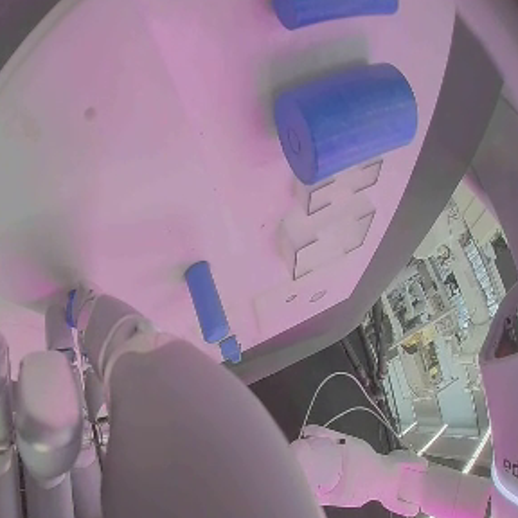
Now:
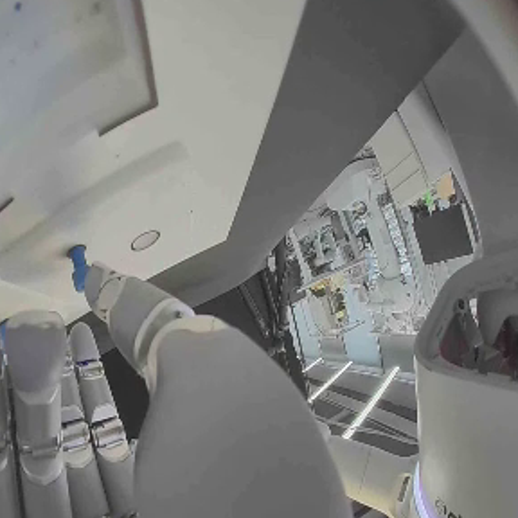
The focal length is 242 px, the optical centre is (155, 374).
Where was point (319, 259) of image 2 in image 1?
[409, 313]
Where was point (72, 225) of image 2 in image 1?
[295, 284]
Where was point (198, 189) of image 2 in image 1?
[346, 268]
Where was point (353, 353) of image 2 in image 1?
[448, 415]
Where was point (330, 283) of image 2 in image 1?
[421, 337]
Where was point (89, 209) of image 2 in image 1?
[305, 277]
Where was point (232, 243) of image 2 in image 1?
[350, 301]
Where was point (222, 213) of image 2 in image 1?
[351, 280]
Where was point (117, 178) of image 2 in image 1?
[322, 264]
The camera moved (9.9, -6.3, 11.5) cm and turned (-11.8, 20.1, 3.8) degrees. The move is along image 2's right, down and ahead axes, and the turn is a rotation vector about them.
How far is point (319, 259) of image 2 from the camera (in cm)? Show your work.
Same point in image 1: (409, 313)
Lens distortion: too large to triangulate
Depth ≈ 307.6 cm
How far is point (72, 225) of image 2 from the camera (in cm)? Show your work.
Same point in image 1: (295, 284)
Lens distortion: too large to triangulate
Depth ≈ 11.4 cm
